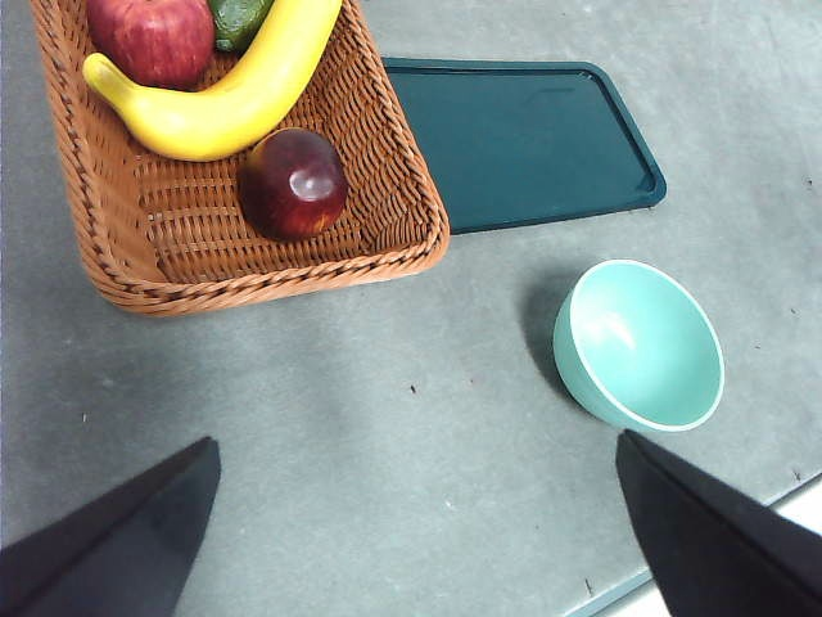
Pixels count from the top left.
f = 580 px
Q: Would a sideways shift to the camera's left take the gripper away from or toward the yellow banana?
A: Toward
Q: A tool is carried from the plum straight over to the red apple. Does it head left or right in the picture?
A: Left
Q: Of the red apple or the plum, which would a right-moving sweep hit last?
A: The plum
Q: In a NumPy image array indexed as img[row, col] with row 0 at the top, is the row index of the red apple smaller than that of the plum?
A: Yes
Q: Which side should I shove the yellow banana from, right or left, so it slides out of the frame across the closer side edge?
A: Right
